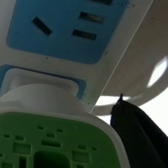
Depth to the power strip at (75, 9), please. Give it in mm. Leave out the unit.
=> 108
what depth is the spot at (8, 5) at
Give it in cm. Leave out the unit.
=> 10.5
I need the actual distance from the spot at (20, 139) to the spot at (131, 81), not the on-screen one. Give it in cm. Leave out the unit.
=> 9.3
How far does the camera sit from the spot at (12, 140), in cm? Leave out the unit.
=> 7.9
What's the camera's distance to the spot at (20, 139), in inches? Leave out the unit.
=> 3.2
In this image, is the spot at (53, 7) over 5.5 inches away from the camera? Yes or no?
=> No
